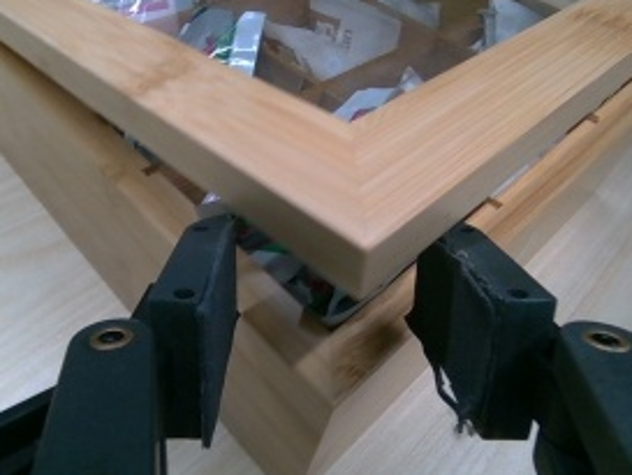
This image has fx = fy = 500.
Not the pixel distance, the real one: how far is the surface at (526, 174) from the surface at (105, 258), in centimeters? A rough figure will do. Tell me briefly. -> Between the surface at (526, 174) and the surface at (105, 258), the distance is 15 cm.
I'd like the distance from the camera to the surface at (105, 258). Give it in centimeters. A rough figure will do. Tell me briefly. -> In camera coordinates, the surface at (105, 258) has a depth of 18 cm.
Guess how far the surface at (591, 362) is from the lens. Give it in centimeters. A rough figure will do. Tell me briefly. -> The estimated depth of the surface at (591, 362) from the camera is 6 cm.
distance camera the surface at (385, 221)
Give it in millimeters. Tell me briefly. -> Measured from the camera, the surface at (385, 221) is 75 mm away.
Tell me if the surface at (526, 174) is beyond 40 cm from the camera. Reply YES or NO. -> NO
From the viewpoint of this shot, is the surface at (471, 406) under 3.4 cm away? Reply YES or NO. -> NO
